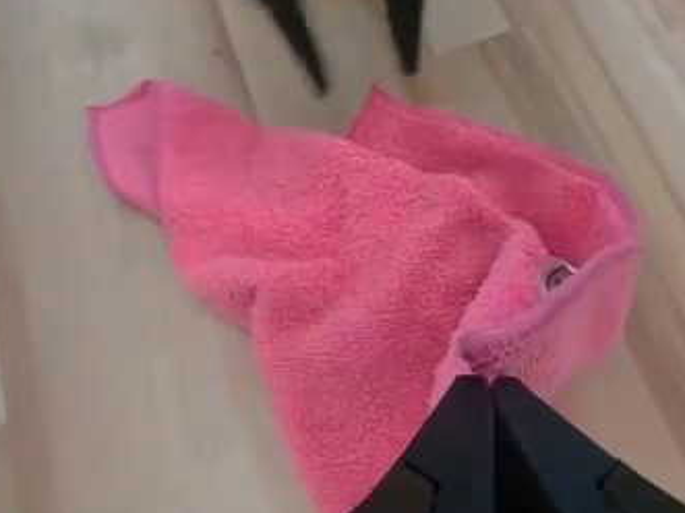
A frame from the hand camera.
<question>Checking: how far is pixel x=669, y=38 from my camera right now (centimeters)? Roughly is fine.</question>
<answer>I'd say 32 cm.</answer>
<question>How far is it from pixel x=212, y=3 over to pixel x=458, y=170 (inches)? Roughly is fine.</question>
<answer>Roughly 7 in in a straight line.</answer>
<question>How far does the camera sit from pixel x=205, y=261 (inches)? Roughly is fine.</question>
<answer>Maybe 11 in.</answer>
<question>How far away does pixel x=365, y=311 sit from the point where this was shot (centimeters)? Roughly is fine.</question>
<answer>Pixel x=365, y=311 sits about 25 cm away.</answer>
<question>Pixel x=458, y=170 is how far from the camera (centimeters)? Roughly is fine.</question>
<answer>The camera is 28 cm from pixel x=458, y=170.</answer>
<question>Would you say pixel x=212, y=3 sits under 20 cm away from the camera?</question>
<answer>No.</answer>
